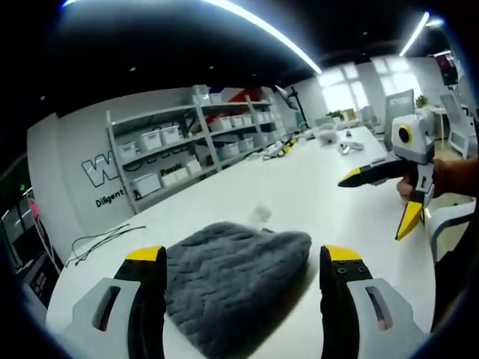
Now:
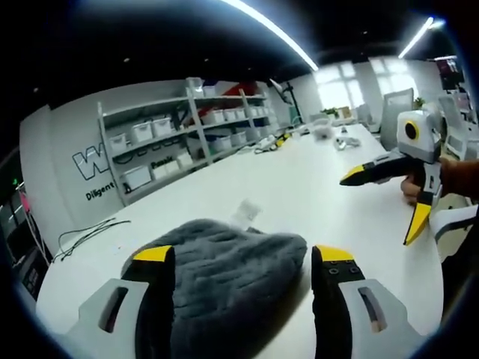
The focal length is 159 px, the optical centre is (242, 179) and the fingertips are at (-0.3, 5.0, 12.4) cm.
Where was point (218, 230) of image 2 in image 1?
[237, 231]
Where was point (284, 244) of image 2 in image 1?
[292, 239]
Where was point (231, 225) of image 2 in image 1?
[248, 226]
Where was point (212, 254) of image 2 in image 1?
[234, 250]
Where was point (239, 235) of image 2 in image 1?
[255, 234]
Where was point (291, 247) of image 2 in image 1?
[298, 241]
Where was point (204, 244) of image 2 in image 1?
[226, 243]
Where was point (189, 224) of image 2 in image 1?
[212, 226]
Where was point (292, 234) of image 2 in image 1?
[299, 231]
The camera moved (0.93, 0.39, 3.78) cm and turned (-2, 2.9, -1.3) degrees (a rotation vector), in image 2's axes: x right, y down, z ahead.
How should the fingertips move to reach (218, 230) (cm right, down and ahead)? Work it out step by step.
In image 1: (237, 231)
Lens distortion: small
With the camera's turn undone = (237, 231) rotated by (2, -2.9, 1.3) degrees = (228, 225)
Parallax in x = 228 - 218 = 10 px
Pixels from centre = 228 - 242 = -14 px
Depth = (focal length * move right - pixels from centre * move ahead) / parallax = (159 * 0.93 - (-14) * 3.78) / 10 = (147.87 - (-52.92)) / 10 = 200.79 / 10 = 20.1 cm
Right of the camera: about -3.1 cm
Down from the camera: about 6.9 cm
Offset = (right, down, depth) - fingertips = (-3.1, 6.9, 20.1) - (-0.3, 5.0, 12.4) = (-2.8, 1.9, 7.7) cm
Between the fingers? no
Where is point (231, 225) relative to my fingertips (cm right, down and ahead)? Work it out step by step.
In image 1: (248, 226)
Lens distortion: small
With the camera's turn undone = (248, 226) rotated by (2, -2.9, 1.3) degrees = (239, 220)
Parallax in x = 239 - 231 = 8 px, too small to triangulate
Estimated depth: about 20.4 cm
Right of the camera: about -1.5 cm
Down from the camera: about 6.2 cm
Offset = (right, down, depth) - fingertips = (-1.5, 6.2, 20.4) - (-0.3, 5.0, 12.4) = (-1.2, 1.2, 8.0) cm
Between the fingers? no
